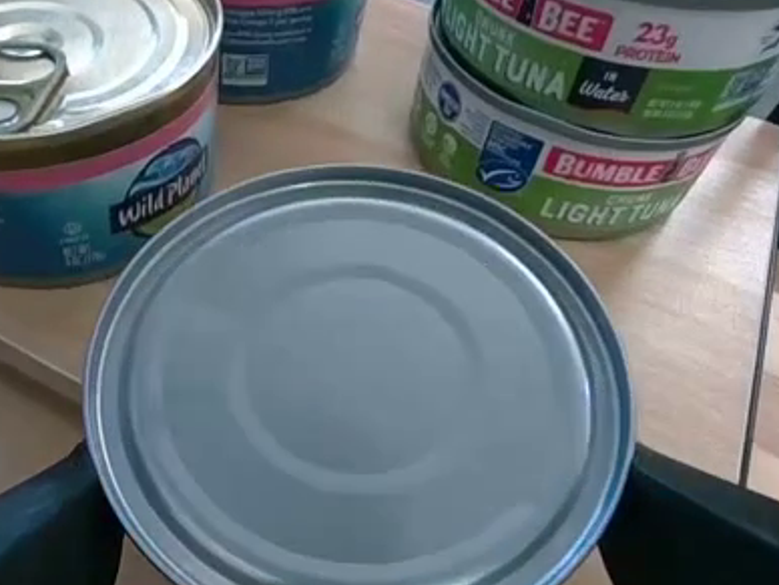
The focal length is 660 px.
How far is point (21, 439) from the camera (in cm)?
17.9
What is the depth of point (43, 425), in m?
0.18
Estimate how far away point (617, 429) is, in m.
0.09
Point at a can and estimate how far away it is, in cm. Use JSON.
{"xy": [21, 103], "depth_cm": 12.1}
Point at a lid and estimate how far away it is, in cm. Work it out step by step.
Location: (360, 425)
Endpoints: (85, 409), (631, 409)
Size in the image = 631 − 85 = 546 px
Physical size ≈ 7.5 cm
Distance from the camera = focal length × physical size ÷ size in the image = 660 × 7.5 ÷ 546 = 9.1 cm
